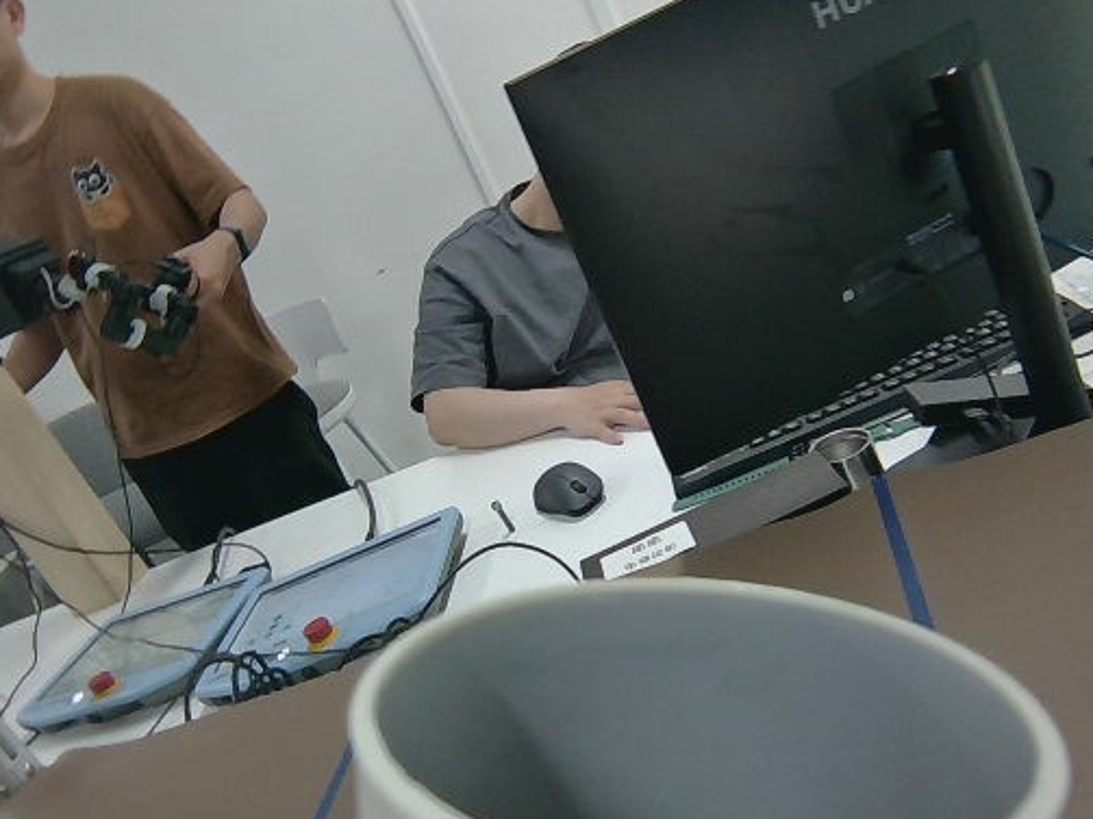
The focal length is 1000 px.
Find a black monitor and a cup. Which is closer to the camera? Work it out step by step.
Black monitor: at (744, 159), depth ≈ 70.0 cm
Cup: at (676, 767), depth ≈ 16.9 cm
Comparison: 16.9 < 70.0
Answer: cup
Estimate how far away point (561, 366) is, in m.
1.55
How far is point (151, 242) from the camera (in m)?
1.82
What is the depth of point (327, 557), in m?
1.35
